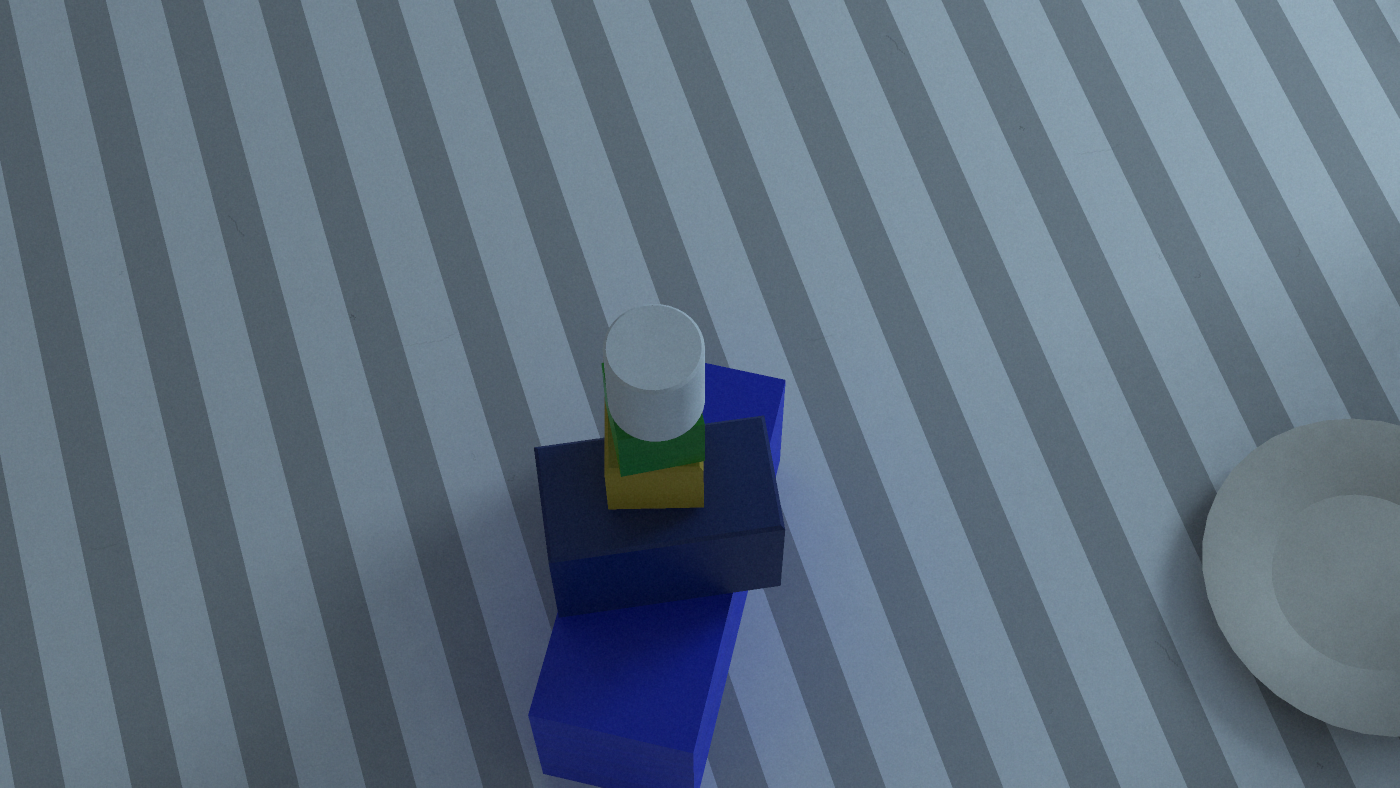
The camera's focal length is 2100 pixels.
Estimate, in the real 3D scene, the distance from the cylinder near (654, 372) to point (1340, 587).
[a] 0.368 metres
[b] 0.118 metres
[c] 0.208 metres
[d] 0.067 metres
[a] 0.368 metres
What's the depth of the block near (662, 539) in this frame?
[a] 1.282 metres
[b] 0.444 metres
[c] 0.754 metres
[c] 0.754 metres
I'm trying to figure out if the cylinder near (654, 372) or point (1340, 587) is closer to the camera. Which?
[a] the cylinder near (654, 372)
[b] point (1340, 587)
[a] the cylinder near (654, 372)
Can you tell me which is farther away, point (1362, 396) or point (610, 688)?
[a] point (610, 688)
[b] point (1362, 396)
[b] point (1362, 396)
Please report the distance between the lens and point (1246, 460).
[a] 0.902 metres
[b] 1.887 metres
[a] 0.902 metres
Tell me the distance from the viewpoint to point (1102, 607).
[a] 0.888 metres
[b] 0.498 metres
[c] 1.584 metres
[a] 0.888 metres
